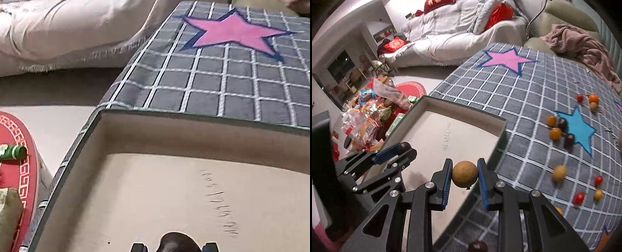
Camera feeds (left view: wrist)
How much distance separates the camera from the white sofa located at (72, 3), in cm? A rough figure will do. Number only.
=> 106
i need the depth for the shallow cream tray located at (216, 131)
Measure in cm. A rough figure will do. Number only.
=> 22
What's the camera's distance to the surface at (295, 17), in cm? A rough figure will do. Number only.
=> 51
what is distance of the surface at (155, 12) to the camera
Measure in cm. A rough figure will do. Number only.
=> 89
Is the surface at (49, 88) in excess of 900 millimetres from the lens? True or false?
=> True
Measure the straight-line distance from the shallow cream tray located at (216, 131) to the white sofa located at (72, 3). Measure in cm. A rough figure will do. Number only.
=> 110
